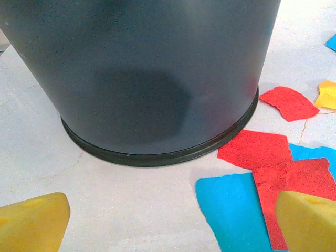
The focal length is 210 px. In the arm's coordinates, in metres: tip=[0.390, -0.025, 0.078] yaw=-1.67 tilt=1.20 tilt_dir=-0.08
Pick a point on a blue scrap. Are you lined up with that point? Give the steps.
Blue scrap: pixel (233, 207)
Going straight down, the gripper lands at: (178, 240)
Offset right in the picture ≈ 0.041 m
Offset up in the picture ≈ 0.020 m
Picture right, in the arm's axes = (cos(yaw), sin(yaw)) = (cos(-1.67), sin(-1.67)) = (-0.099, -0.995)
Picture up, in the arm's axes = (-sin(yaw), cos(yaw)) = (0.995, -0.099)
Move = offset right × picture right + offset up × picture up = 0.041 × (-0.099, -0.995) + 0.020 × (0.995, -0.099) = (0.016, -0.043) m
Goal = tip + move = (0.390, -0.025) + (0.016, -0.043) = (0.406, -0.068) m
Length of the move = √(0.016² + (-0.043)²) = 0.046 m
Lined up (within 0.02 m)? 0.046 ≥ 0.02, so no
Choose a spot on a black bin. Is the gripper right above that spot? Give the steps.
Black bin: pixel (158, 79)
Going straight down, the gripper lands at: (178, 240)
Offset right in the picture ≈ -0.004 m
Offset up in the picture ≈ 0.062 m
Picture right, in the arm's axes = (cos(yaw), sin(yaw)) = (cos(-1.67), sin(-1.67)) = (-0.099, -0.995)
Picture up, in the arm's axes = (-sin(yaw), cos(yaw)) = (0.995, -0.099)
Move = offset right × picture right + offset up × picture up = -0.004 × (-0.099, -0.995) + 0.062 × (0.995, -0.099) = (0.062, -0.002) m
Goal = tip + move = (0.390, -0.025) + (0.062, -0.002) = (0.452, -0.027) m
Length of the move = √(0.062² + (-0.002)²) = 0.062 m
Lined up (within 0.02 m)? 0.062 ≥ 0.02, so no
